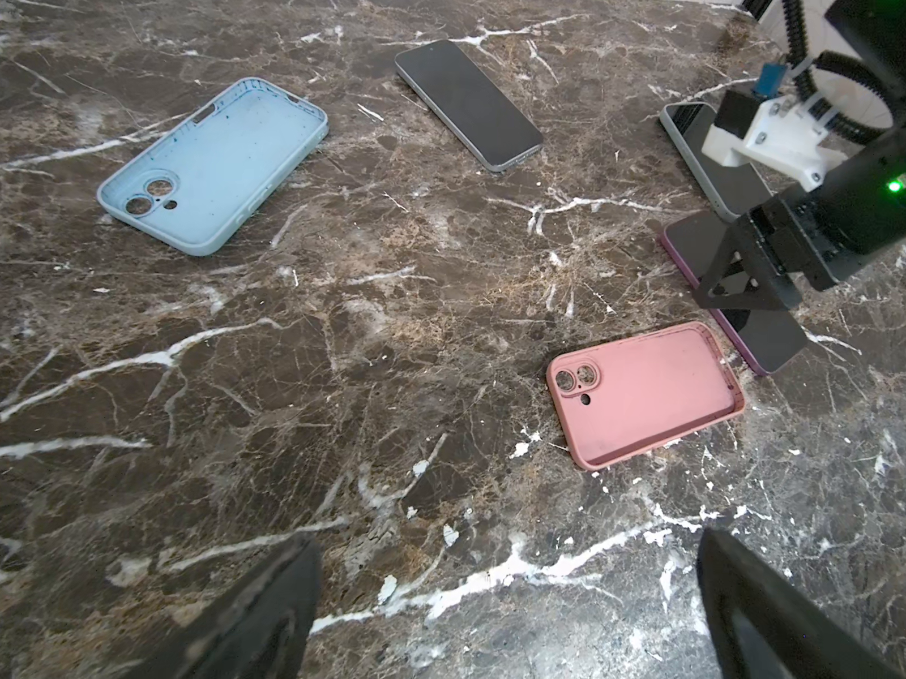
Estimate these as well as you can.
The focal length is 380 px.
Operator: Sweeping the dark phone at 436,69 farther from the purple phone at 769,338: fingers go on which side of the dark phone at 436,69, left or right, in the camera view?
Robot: right
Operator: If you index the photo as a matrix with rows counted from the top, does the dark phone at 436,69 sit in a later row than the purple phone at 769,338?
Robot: no
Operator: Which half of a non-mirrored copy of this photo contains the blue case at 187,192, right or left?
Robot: left
